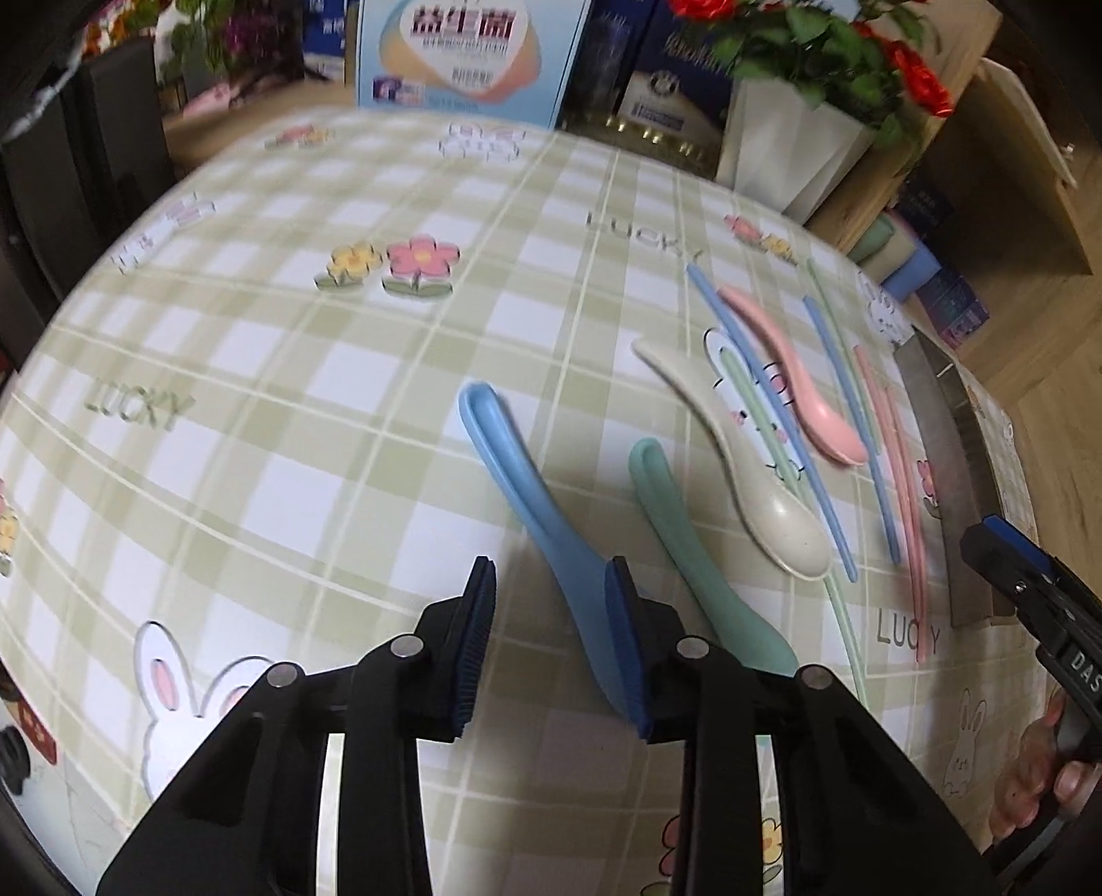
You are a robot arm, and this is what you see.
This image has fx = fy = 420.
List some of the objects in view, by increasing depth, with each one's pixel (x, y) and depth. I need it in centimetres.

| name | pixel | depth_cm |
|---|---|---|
| blue spoon | [579, 571] | 14.9 |
| green spoon | [755, 642] | 15.0 |
| beige spoon | [782, 526] | 17.9 |
| pink spoon | [825, 427] | 21.1 |
| red flower | [422, 256] | 21.5 |
| green chopstick | [732, 366] | 22.8 |
| blue chopstick | [735, 331] | 24.3 |

